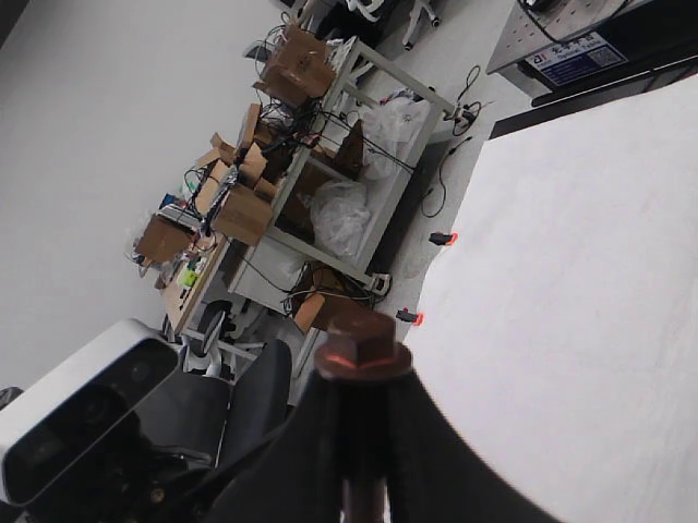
the box at (164, 240) width (real) (cm):
23
